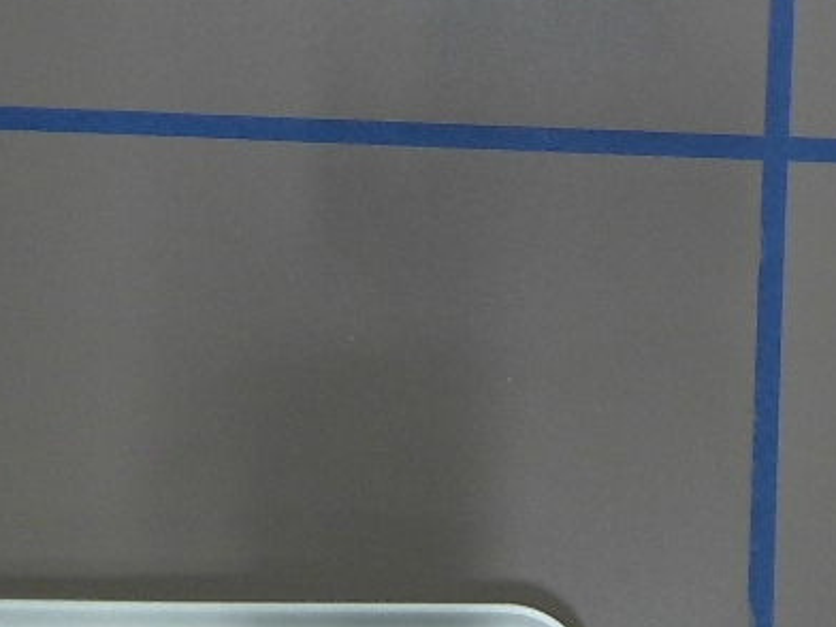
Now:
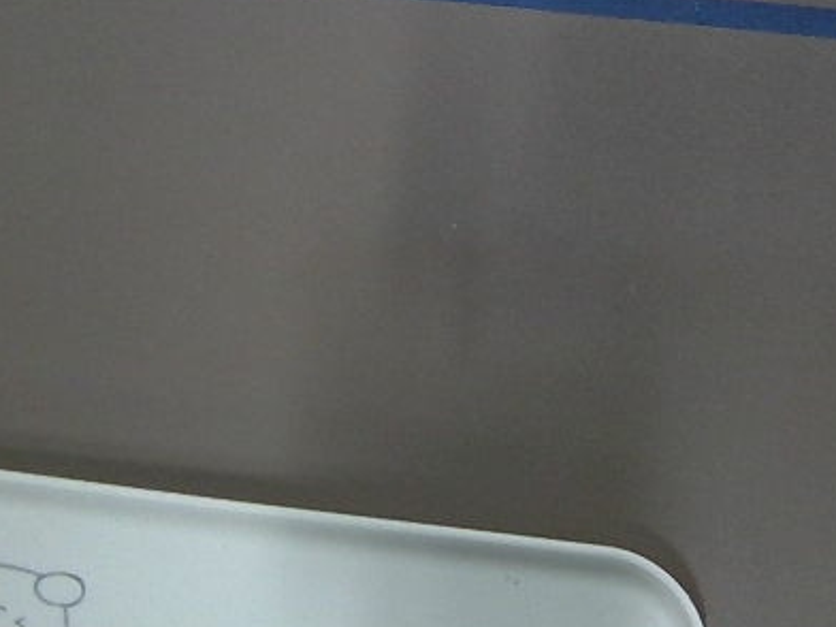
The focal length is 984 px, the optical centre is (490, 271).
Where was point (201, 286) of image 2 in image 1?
[126, 409]
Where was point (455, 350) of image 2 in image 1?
[361, 446]
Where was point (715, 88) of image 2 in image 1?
[565, 204]
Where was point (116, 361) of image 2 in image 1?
[50, 484]
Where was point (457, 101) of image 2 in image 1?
[346, 228]
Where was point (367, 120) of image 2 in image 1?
[267, 250]
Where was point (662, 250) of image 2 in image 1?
[532, 344]
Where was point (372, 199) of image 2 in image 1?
[276, 319]
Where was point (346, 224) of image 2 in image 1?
[255, 343]
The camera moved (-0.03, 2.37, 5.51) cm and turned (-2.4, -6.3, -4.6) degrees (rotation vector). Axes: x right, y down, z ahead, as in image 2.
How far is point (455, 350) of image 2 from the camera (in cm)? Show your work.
In image 1: (361, 446)
Lens distortion: small
Without the rotation = (361, 446) rotated by (2.4, 6.3, 4.6) degrees = (459, 396)
Disparity in y = 396 - 350 = 46 px
Pixels from centre = 396 - 271 = 125 px
Depth = (focal length * move down - pixels from centre * move ahead) / disparity = (984 * 2.37 - 125 * 5.51) / 46 = (2332.08 - 688.75) / 46 = 1643.33 / 46 = 35.7 cm
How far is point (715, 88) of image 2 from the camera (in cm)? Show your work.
In image 1: (565, 204)
Lens distortion: small
Without the rotation = (565, 204) rotated by (2.4, 6.3, 4.6) degrees = (683, 172)
Disparity in y = 172 - 88 = 84 px
Pixels from centre = 172 - 271 = -99 px
Depth = (focal length * move down - pixels from centre * move ahead) / disparity = (984 * 2.37 - (-99) * 5.51) / 84 = (2332.08 - (-545.49)) / 84 = 2877.57 / 84 = 34.3 cm
